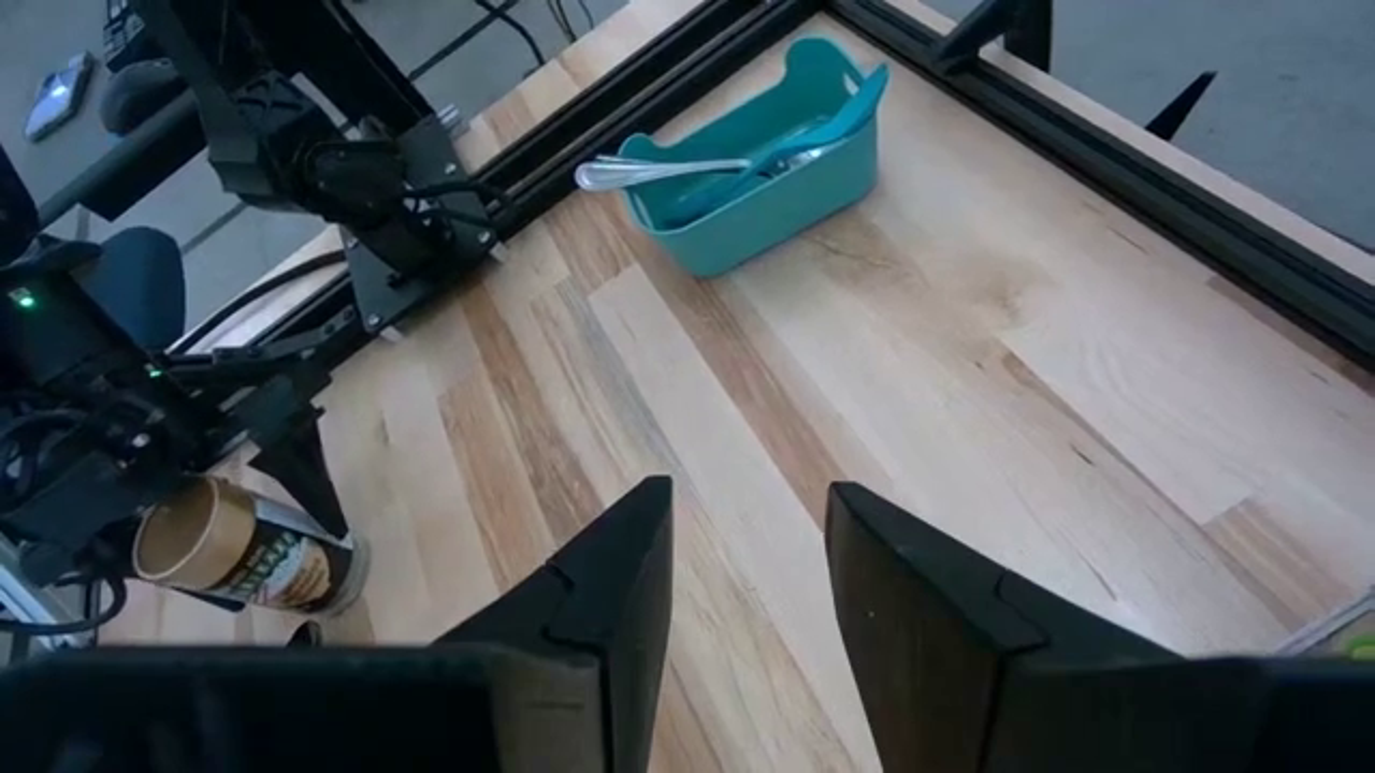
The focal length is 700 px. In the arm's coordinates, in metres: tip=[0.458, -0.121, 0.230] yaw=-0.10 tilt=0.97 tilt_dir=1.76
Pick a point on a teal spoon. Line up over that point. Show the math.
Teal spoon: at (856, 110)
Going straight down, the gripper lands at: (928, 705)
Error right in the picture ≈ 0.020 m (measured in the arm's xy plane; from this camera angle, the point appears left of the landing spot)
Error up in the picture ≈ 0.289 m
Picture right, in the arm's axes = (cos(yaw), sin(yaw)) = (cos(-0.10), sin(-0.10)) = (0.995, -0.100)
Picture up, in the arm's axes = (-sin(yaw), cos(yaw)) = (0.100, 0.995)
Move = error right × picture right + error up × picture up = 0.020 × (0.995, -0.100) + 0.289 × (0.100, 0.995) = (0.049, 0.286) m
New position = tip + move = (0.458, -0.121) + (0.049, 0.286) = (0.507, 0.165) m
Distance to move = √(0.049² + 0.286²) = 0.290 m
Lined up before moving (within 0.02 m)? 0.290 ≥ 0.02, so no
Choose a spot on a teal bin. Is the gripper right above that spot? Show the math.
Teal bin: at (789, 200)
Going straight down, the gripper lands at: (928, 705)
Error right in the picture ≈ -0.027 m
Error up in the picture ≈ 0.268 m
Picture right, in the arm's axes = (cos(yaw), sin(yaw)) = (cos(-0.10), sin(-0.10)) = (0.995, -0.100)
Picture up, in the arm's axes = (-sin(yaw), cos(yaw)) = (0.100, 0.995)
Move = error right × picture right + error up × picture up = -0.027 × (0.995, -0.100) + 0.268 × (0.100, 0.995) = (0.000, 0.269) m
New position = tip + move = (0.458, -0.121) + (0.000, 0.269) = (0.458, 0.148) m
Distance to move = √(0.000² + 0.269²) = 0.269 m
Lined up (within 0.02 m)? 0.269 ≥ 0.02, so no
